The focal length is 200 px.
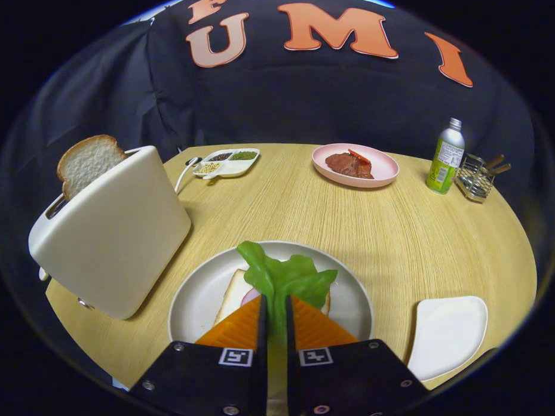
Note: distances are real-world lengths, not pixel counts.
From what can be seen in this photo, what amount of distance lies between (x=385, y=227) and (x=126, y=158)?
0.377 meters

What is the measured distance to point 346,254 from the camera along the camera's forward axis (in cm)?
24.0

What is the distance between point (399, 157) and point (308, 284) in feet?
1.823

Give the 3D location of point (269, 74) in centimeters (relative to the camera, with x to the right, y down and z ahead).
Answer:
(-2.7, -55.2, 54.6)

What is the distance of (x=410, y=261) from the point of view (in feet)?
0.700

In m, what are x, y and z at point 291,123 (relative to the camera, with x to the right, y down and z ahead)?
(0.051, -0.359, 0.663)

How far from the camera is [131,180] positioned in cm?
17.4

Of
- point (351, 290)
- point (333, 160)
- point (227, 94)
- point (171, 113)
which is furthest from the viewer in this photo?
point (171, 113)

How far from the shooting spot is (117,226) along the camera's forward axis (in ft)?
0.519

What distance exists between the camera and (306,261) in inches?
6.92

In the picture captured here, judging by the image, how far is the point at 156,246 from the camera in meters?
0.215

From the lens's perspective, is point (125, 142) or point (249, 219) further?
point (125, 142)

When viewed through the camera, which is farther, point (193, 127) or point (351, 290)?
point (193, 127)

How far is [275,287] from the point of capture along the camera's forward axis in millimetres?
141

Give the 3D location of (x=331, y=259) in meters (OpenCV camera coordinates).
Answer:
(0.058, 0.063, 0.199)

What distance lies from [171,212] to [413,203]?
42.0 cm

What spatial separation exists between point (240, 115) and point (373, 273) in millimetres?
775

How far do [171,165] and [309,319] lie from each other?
2.098 feet

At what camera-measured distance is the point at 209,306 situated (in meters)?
0.176

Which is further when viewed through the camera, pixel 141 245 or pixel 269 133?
pixel 269 133

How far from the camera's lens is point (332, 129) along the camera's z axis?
0.622 m

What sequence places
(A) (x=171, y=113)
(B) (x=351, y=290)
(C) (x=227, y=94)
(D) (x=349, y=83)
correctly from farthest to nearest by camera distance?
(A) (x=171, y=113), (C) (x=227, y=94), (D) (x=349, y=83), (B) (x=351, y=290)

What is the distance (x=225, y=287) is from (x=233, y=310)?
0.040m
